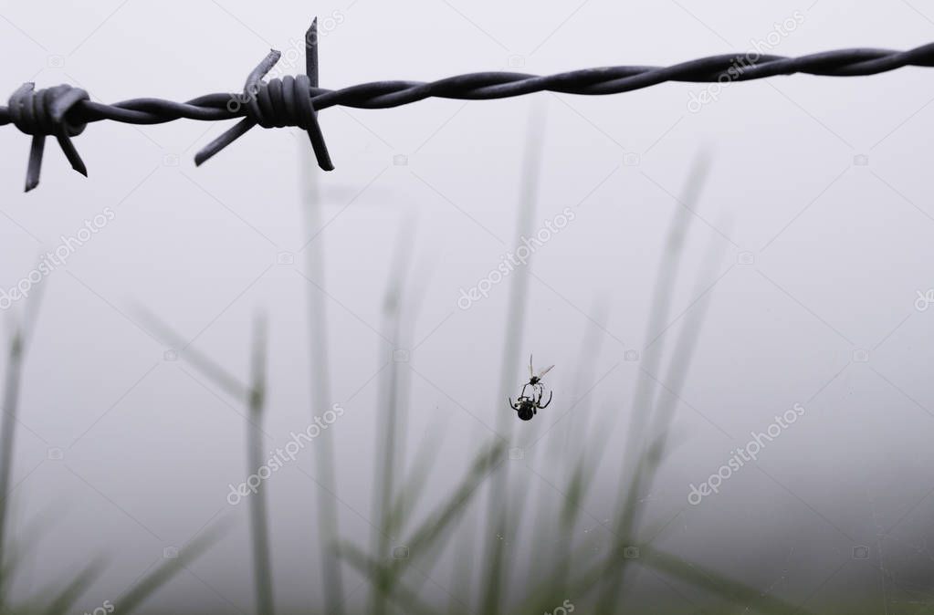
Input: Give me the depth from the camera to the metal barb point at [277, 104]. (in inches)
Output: 10 inches.
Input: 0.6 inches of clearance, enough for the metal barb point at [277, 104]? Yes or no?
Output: No.
